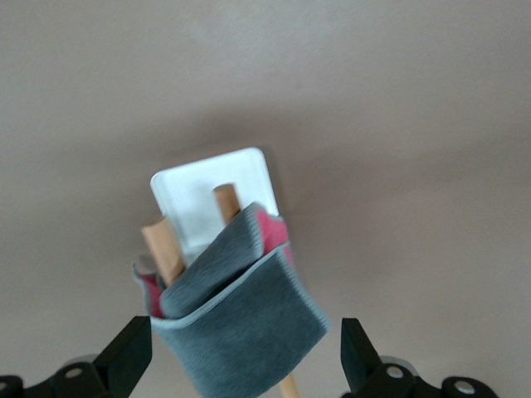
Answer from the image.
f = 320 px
Along the approach vector, what's the offset from the TCP to the cloth at (241, 332)?
roughly 0.045 m
Compute the x-y correction (end-effector frame, no approach) needed to point the gripper at the cloth at (241, 332).
left 0.008 m / down 0.028 m
